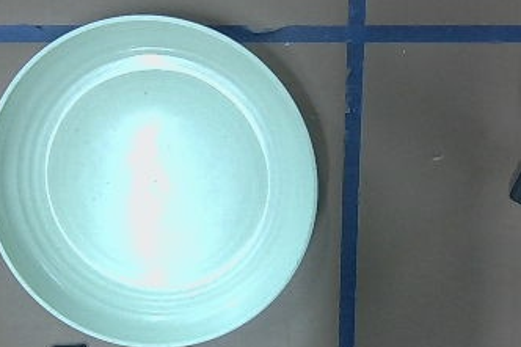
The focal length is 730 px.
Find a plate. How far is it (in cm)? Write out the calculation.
Position in the image: (153, 175)
Endpoints: (149, 16), (149, 346)
Size in the image = 346 - 16 = 330 px
Actual size ≈ 19.6 cm
Depth = focal length · actual size / size in the image = 730 · 19.6 / 330 = 43.4 cm
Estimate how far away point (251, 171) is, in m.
0.438
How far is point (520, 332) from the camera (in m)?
0.454
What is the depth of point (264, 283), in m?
0.441
